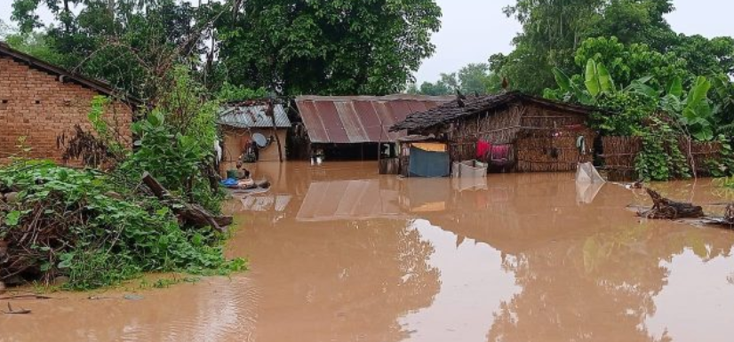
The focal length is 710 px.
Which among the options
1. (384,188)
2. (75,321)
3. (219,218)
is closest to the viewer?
(75,321)

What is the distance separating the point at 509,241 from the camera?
10.3 meters

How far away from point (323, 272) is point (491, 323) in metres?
2.72

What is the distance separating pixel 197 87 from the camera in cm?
1257

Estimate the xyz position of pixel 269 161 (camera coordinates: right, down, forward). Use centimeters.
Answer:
(-388, -40, 2843)

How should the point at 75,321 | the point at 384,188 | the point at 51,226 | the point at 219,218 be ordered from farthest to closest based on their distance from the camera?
the point at 384,188 > the point at 219,218 > the point at 51,226 > the point at 75,321

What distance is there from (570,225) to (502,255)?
8.94 ft

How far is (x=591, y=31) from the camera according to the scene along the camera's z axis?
27.5 m

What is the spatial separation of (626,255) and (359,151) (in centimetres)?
2003

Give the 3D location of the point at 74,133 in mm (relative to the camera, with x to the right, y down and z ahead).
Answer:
(-5626, -722, 13821)

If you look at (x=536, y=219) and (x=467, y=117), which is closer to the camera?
(x=536, y=219)

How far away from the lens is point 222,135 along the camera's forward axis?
1999 cm

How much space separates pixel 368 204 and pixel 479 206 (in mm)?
2357

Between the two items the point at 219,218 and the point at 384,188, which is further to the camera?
the point at 384,188

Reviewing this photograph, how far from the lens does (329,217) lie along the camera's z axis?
517 inches

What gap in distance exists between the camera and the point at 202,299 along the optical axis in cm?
705

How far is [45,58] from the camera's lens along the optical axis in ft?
96.3

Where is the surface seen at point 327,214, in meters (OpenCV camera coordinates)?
(-0.75, 0.83, 13.51)

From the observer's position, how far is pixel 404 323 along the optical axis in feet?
20.6

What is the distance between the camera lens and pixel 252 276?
318 inches

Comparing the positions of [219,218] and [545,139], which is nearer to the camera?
[219,218]

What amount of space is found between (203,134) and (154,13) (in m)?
20.7

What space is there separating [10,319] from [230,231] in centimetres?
481
